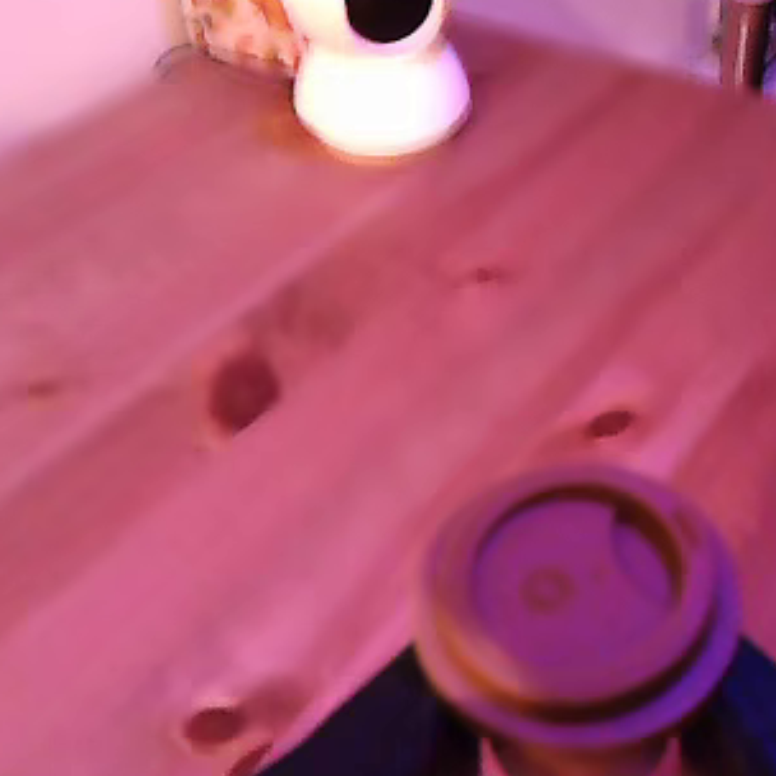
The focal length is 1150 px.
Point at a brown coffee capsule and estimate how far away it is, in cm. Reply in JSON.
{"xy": [578, 626], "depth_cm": 9.7}
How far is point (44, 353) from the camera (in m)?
0.443
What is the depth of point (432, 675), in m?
0.100
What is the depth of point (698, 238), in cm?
49.3
